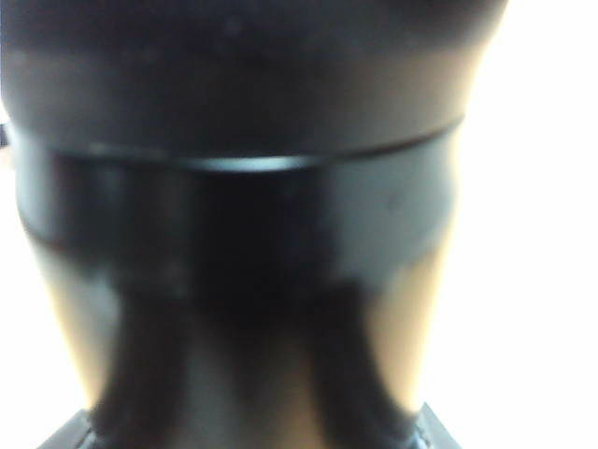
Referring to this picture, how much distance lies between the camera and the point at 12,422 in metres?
0.400
